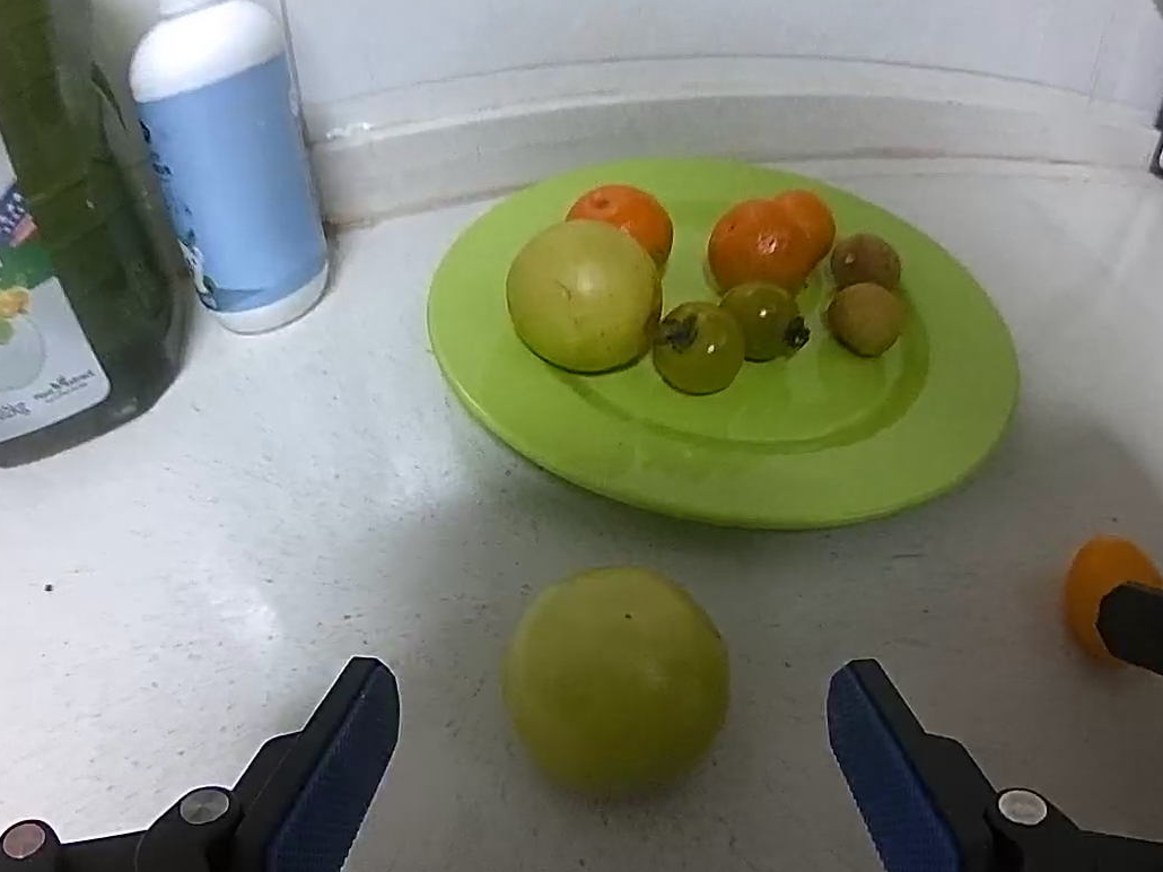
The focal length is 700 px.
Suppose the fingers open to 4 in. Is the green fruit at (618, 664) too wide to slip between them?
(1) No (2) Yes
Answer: 1
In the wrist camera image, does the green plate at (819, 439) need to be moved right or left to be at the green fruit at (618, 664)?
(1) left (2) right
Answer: 1
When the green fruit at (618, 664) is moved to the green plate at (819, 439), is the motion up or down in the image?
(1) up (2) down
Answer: 1
